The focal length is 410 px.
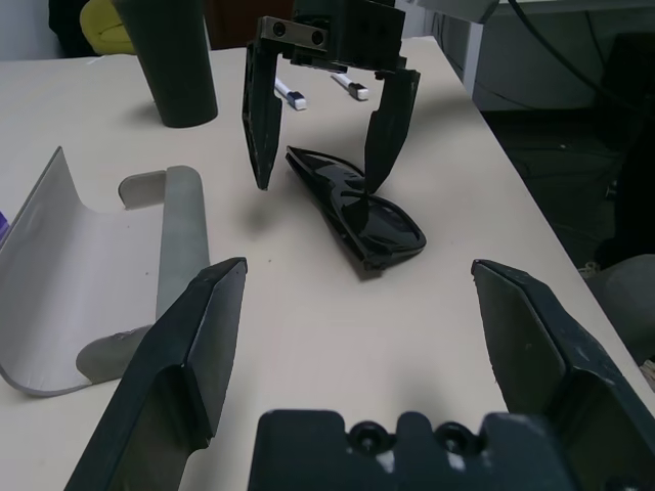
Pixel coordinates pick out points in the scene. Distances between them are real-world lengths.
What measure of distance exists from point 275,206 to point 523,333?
21.4 centimetres

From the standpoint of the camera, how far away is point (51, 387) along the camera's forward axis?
175mm

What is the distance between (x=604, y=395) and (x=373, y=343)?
0.118 m

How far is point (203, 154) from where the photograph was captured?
361 mm

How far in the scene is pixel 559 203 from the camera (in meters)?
1.618

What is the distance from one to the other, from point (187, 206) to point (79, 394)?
0.117 metres

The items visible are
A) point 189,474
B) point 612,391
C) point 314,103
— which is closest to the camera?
point 612,391

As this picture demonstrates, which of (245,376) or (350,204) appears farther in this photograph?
(350,204)

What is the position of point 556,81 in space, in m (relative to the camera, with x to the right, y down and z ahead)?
(1.183, -0.854, 2.053)

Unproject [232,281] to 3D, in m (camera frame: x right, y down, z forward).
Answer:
(-0.027, 0.010, 0.115)

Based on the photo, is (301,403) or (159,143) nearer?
(301,403)

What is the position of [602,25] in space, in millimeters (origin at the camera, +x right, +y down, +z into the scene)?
(1290, -1039, 1865)

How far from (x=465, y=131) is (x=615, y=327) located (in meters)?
0.224

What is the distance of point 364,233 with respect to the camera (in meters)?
0.226

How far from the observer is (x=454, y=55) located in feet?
5.082

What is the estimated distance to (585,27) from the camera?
1886 mm

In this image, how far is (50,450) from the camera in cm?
15.6

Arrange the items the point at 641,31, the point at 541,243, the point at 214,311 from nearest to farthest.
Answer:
the point at 214,311, the point at 541,243, the point at 641,31

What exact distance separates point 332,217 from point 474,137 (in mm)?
172

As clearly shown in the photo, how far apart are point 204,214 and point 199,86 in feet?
0.661

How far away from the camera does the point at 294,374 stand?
17.4 centimetres

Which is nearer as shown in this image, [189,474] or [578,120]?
[189,474]

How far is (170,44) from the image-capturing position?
0.364 meters
